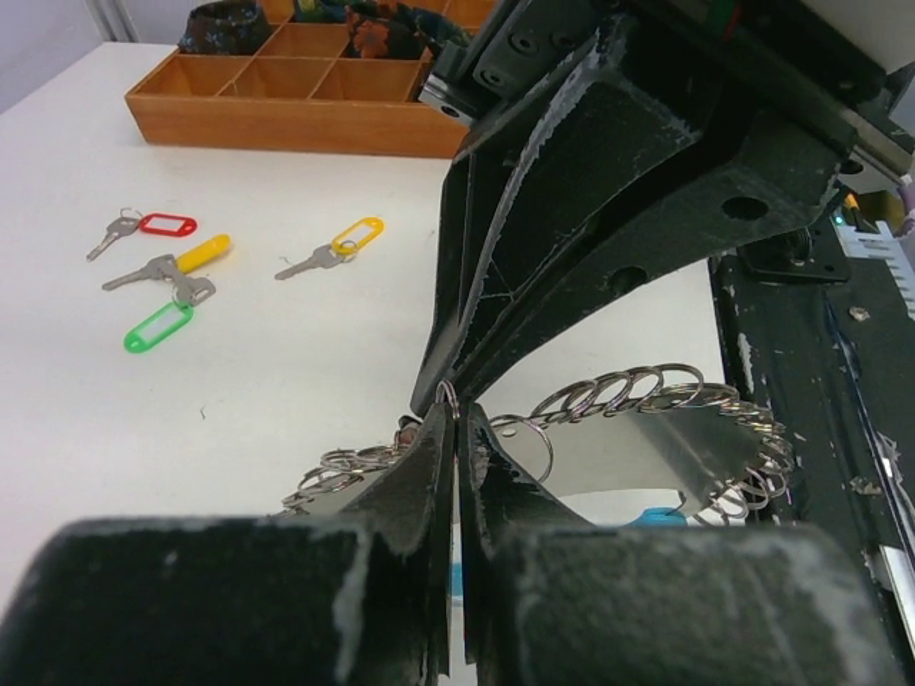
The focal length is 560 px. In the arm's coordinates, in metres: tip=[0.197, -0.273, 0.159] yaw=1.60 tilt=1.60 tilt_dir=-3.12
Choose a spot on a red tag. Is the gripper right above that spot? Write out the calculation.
Red tag: at (163, 225)
Where the gripper would land: (481, 591)
Offset right in the image ≈ -0.247 m
Offset up in the image ≈ 0.285 m
Image right, in the arm's axes = (cos(yaw), sin(yaw)) = (cos(1.60), sin(1.60)) = (-0.029, 1.000)
Image up, in the arm's axes = (-sin(yaw), cos(yaw)) = (-1.000, -0.029)
Move = offset right × image right + offset up × image up = -0.247 × (-0.029, 1.000) + 0.285 × (-1.000, -0.029) = (-0.278, -0.255) m
Target = tip + move = (0.197, -0.273) + (-0.278, -0.255) = (-0.081, -0.528) m
Distance to move = √((-0.278)² + (-0.255)²) = 0.377 m
Lined up (within 0.02 m)? 0.377 ≥ 0.02, so no
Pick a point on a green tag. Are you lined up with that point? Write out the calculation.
Green tag: at (145, 336)
Where the gripper would land: (481, 591)
Offset right in the image ≈ -0.217 m
Offset up in the image ≈ 0.163 m
Image right, in the arm's axes = (cos(yaw), sin(yaw)) = (cos(1.60), sin(1.60)) = (-0.029, 1.000)
Image up, in the arm's axes = (-sin(yaw), cos(yaw)) = (-1.000, -0.029)
Move = offset right × image right + offset up × image up = -0.217 × (-0.029, 1.000) + 0.163 × (-1.000, -0.029) = (-0.157, -0.222) m
Target = tip + move = (0.197, -0.273) + (-0.157, -0.222) = (0.040, -0.495) m
Distance to move = √((-0.157)² + (-0.222)²) = 0.272 m
Lined up (within 0.02 m)? 0.272 ≥ 0.02, so no
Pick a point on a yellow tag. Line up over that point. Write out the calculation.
Yellow tag: at (366, 229)
Where the gripper would land: (481, 591)
Offset right in the image ≈ -0.080 m
Offset up in the image ≈ 0.269 m
Image right, in the arm's axes = (cos(yaw), sin(yaw)) = (cos(1.60), sin(1.60)) = (-0.029, 1.000)
Image up, in the arm's axes = (-sin(yaw), cos(yaw)) = (-1.000, -0.029)
Move = offset right × image right + offset up × image up = -0.080 × (-0.029, 1.000) + 0.269 × (-1.000, -0.029) = (-0.267, -0.088) m
Target = tip + move = (0.197, -0.273) + (-0.267, -0.088) = (-0.070, -0.361) m
Distance to move = √((-0.267)² + (-0.088)²) = 0.281 m
Lined up before moving (within 0.02 m)? 0.281 ≥ 0.02, so no
